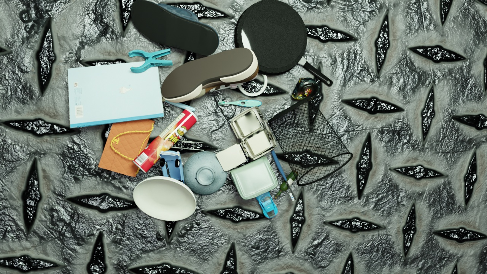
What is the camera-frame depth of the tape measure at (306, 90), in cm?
107.2
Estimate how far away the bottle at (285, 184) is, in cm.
110.1
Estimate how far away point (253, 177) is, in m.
1.027
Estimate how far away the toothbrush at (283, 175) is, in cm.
108.4
